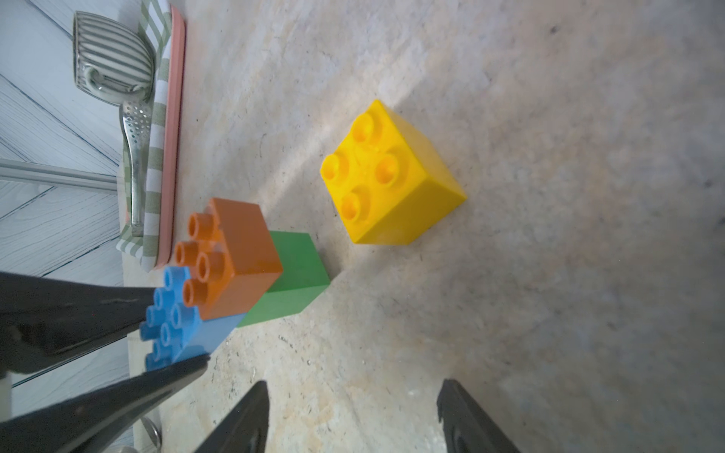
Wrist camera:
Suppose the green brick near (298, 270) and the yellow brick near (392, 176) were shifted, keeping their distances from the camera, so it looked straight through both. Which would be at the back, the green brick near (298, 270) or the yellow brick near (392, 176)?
the green brick
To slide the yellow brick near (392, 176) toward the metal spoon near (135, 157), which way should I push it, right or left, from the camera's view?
left
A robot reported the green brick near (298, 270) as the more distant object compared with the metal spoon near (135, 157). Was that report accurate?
no
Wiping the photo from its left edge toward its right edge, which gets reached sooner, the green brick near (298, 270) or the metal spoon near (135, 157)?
the metal spoon
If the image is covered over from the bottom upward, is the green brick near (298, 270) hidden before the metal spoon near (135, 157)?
yes
